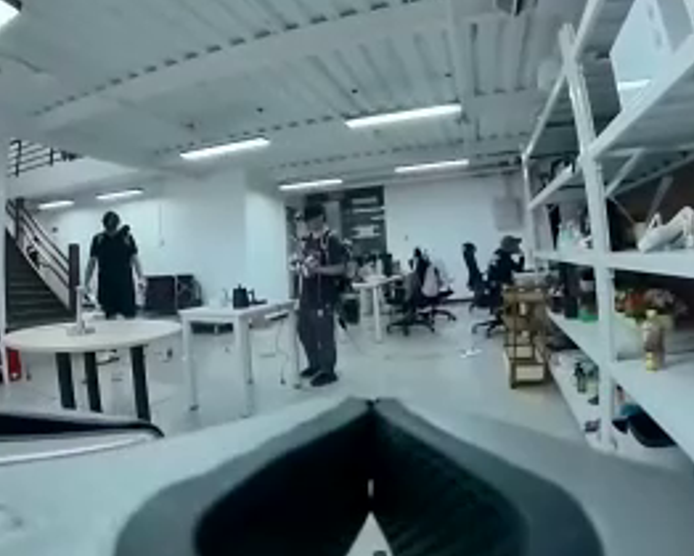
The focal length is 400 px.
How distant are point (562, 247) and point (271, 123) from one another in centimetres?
395.4

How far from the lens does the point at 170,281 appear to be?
5547mm

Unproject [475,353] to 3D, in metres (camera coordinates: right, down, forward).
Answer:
(1.360, 0.833, 4.174)

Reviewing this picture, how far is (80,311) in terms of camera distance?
78.98 inches

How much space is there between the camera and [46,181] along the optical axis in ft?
17.455

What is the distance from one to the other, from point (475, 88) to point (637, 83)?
368.5 cm

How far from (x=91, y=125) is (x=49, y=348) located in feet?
12.910

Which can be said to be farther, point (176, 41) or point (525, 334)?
point (525, 334)

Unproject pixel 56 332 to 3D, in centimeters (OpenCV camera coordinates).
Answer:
(-166.0, 36.4, 205.7)

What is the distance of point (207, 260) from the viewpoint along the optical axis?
17.784ft

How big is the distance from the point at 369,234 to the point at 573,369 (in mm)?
3681

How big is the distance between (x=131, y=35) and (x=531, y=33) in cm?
340.1

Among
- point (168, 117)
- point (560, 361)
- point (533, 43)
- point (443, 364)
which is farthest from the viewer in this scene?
point (168, 117)

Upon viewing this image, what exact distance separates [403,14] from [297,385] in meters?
3.158

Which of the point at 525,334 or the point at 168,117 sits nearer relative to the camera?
the point at 525,334

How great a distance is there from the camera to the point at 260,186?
5.422 meters

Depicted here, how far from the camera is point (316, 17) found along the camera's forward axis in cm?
259.8

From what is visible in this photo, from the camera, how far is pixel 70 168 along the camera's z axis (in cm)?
527.3

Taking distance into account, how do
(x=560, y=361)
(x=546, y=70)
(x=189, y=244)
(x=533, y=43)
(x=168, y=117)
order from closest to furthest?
(x=546, y=70) → (x=560, y=361) → (x=533, y=43) → (x=168, y=117) → (x=189, y=244)

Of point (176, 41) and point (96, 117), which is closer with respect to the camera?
point (176, 41)

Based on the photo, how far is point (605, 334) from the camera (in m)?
1.389

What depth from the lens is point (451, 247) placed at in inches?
217.16

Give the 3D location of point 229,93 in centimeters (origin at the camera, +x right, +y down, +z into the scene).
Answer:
(-130.3, -194.9, 390.6)
